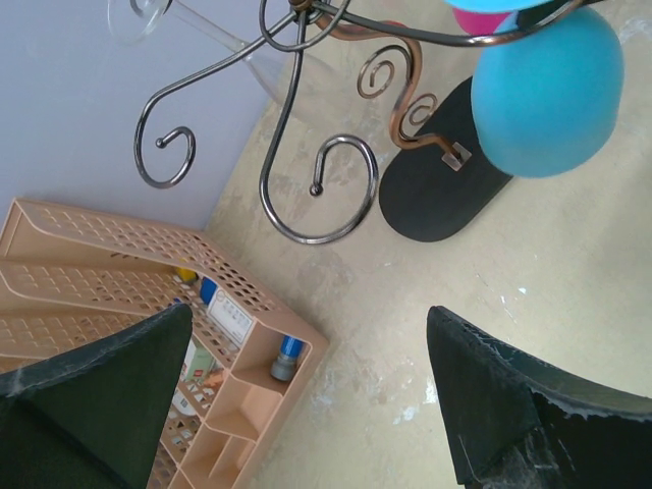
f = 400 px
> What's the range from the camera to the spot at 217,16? Use cm.
~52.6 centimetres
> the depth at the spot at 405,272? Use cm.
~48.9 centimetres
> Which one is farther, camera-wise: the spot at 134,455 or the spot at 454,232?
The spot at 454,232
> Find out if the spot at 151,462 is farther than 8 centimetres from the camera
Yes
> The spot at 357,265 is how far from the camera? Use cm.
~52.5 centimetres
